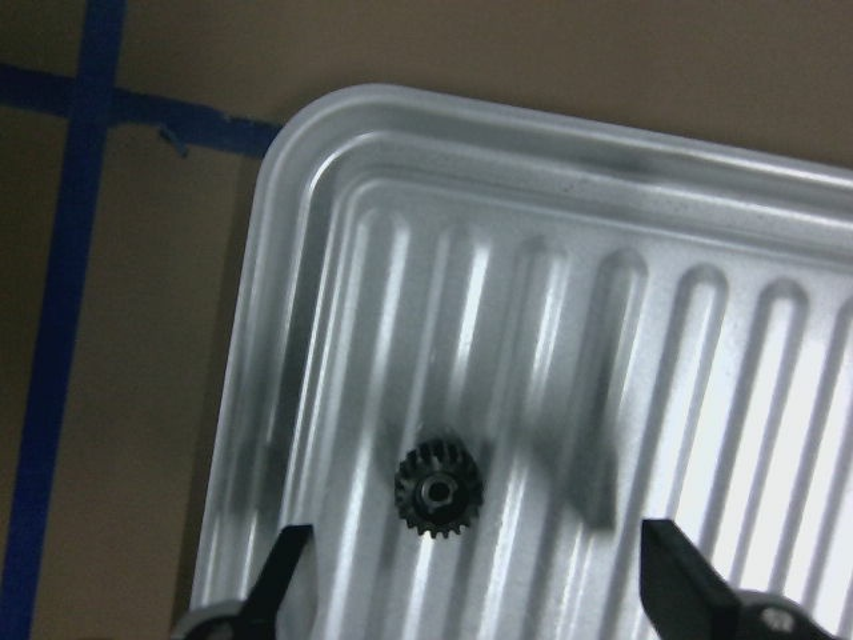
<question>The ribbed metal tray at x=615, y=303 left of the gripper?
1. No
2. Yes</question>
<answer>1</answer>
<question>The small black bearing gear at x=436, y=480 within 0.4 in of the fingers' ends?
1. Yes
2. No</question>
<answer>2</answer>
